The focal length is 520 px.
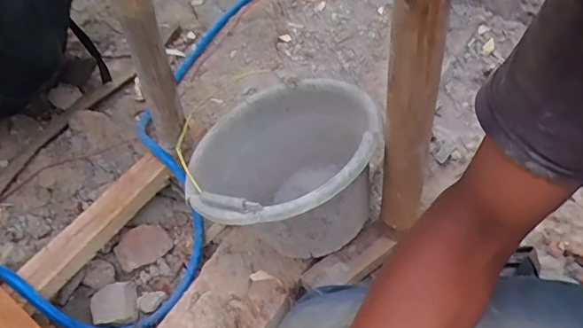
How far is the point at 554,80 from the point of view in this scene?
30.9 cm

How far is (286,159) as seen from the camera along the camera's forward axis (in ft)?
2.96

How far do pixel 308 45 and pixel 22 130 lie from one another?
73.6 cm

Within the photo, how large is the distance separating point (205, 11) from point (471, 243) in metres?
1.39

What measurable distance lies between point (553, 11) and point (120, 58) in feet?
4.48

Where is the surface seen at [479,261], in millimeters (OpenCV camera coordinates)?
(143, 74, 392)

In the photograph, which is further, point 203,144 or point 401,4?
point 203,144

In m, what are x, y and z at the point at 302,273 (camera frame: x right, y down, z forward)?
(0.019, 0.184, 0.866)

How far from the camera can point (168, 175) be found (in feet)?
3.32

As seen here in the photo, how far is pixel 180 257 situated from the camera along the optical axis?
100.9cm

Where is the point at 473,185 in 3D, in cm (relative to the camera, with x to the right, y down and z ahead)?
(13.9, 1.7, 39.4)

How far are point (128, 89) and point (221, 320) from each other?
751 mm

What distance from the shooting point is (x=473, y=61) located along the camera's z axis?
1.25m

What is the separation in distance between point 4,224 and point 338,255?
26.83 inches

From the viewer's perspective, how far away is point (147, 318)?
89.0 cm

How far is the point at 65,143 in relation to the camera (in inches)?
45.22

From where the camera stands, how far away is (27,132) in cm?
120.5

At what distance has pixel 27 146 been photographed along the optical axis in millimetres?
1167

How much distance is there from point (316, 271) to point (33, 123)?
2.682 ft

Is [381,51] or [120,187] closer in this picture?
[120,187]

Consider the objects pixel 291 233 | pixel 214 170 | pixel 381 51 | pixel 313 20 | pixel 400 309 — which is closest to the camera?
pixel 400 309

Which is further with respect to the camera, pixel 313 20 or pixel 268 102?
pixel 313 20

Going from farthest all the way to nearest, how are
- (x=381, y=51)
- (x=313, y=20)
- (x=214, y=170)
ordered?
(x=313, y=20)
(x=381, y=51)
(x=214, y=170)
